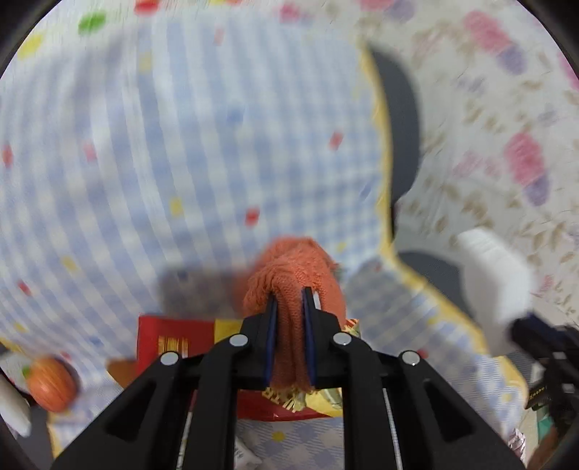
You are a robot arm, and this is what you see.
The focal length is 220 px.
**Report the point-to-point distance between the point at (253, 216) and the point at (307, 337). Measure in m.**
0.157

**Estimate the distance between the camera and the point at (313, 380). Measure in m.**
0.066

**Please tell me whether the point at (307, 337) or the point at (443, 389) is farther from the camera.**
point at (307, 337)

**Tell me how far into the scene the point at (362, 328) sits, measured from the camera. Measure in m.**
0.244

